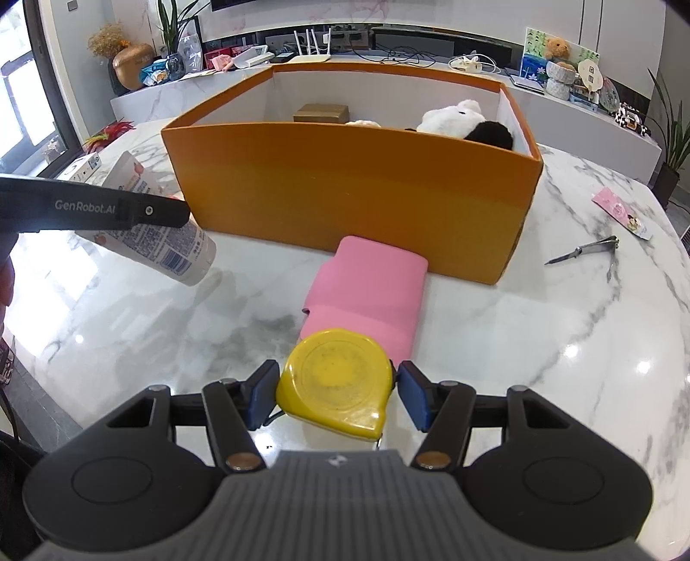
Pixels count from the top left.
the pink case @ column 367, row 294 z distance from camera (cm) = 21.8
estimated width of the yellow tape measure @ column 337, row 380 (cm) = 4.3
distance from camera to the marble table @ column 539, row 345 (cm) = 20.4
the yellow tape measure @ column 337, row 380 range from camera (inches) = 4.9
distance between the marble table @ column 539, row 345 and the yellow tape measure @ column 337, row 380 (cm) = 16.9
